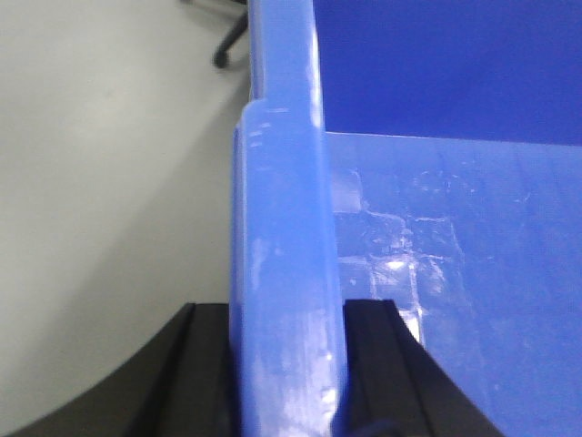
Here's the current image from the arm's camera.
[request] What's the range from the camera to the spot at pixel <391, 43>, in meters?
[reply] 0.257 meters
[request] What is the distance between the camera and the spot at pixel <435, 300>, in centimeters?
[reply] 28.7 centimeters
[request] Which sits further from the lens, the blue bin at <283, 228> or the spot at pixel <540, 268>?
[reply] The spot at pixel <540, 268>
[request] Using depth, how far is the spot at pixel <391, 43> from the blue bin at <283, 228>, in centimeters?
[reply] 18.4 centimeters
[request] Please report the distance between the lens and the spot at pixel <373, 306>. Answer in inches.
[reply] 4.3 inches
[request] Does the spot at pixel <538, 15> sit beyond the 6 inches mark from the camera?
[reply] Yes
